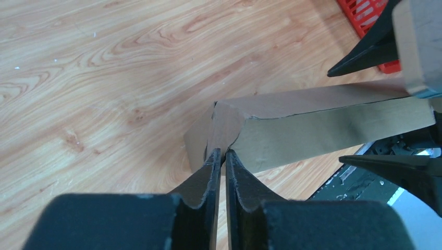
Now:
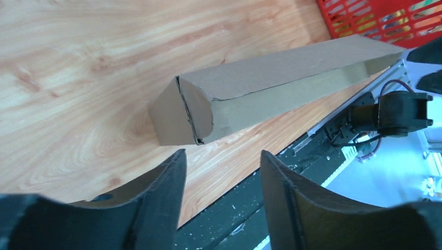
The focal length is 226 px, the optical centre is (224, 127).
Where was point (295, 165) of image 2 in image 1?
[345, 195]
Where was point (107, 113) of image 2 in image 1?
[146, 164]
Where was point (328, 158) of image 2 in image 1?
[382, 183]
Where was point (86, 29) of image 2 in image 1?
[121, 84]
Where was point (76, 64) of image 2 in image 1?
[115, 119]
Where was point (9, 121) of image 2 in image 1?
[59, 182]
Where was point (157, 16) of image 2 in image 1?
[186, 60]
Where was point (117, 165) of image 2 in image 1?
hidden
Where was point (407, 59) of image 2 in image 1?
out of view
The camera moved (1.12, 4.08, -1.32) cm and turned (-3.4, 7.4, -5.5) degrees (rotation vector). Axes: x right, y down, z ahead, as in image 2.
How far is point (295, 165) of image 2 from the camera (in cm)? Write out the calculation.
Match in image 1: (345, 195)
Lens distortion: small
Corrected for the turn = (345, 195) rotated by (3.4, -7.4, 5.5) degrees = (302, 186)
Disparity in y = 186 - 165 = 21 px
Pixels from centre = 186 - 127 = 59 px
Depth = (focal length · move down - pixels from centre · move ahead) / disparity = (226 · 4.08 - 59 · (-1.32)) / 21 = (922.08 - (-77.88)) / 21 = 999.96 / 21 = 47.6 cm
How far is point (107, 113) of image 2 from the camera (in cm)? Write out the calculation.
Match in image 1: (146, 164)
Lens distortion: small
Corrected for the turn = (146, 164) rotated by (3.4, -7.4, 5.5) degrees = (110, 143)
Disparity in y = 143 - 113 = 30 px
Pixels from centre = 143 - 127 = 16 px
Depth = (focal length · move down - pixels from centre · move ahead) / disparity = (226 · 4.08 - 16 · (-1.32)) / 30 = (922.08 - (-21.12)) / 30 = 943.2 / 30 = 31.4 cm
